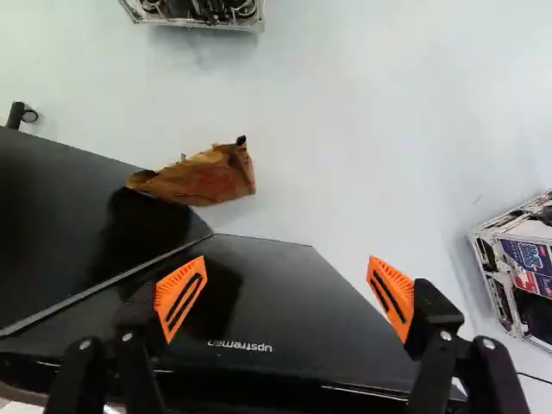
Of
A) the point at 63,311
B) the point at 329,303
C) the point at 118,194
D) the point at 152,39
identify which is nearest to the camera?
the point at 63,311

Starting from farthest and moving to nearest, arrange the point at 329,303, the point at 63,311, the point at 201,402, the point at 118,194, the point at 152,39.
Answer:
the point at 152,39, the point at 118,194, the point at 329,303, the point at 63,311, the point at 201,402

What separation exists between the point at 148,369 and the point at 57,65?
142.5cm

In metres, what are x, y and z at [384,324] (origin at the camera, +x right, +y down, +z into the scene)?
(0.148, 0.159, 0.308)

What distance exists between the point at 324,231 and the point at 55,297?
0.892 meters

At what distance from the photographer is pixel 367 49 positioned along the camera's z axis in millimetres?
959

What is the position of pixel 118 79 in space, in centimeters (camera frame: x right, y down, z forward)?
(-72.7, -60.6, 87.7)

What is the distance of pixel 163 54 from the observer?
88.5 centimetres

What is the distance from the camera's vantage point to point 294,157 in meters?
0.963

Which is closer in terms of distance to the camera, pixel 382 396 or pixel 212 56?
pixel 382 396

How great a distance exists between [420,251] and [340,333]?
989mm

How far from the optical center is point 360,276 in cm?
102.7

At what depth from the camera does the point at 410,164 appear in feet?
3.321

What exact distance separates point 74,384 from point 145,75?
1183mm

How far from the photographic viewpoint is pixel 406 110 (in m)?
0.992

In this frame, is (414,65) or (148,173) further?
(414,65)

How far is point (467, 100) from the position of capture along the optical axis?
101.2 cm

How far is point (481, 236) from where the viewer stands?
0.933 meters

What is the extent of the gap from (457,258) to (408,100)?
83.8cm

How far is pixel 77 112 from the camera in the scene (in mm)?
872

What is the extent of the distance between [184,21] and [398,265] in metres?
1.431

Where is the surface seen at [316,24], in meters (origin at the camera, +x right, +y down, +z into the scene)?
(0.144, -0.896, 0.934)
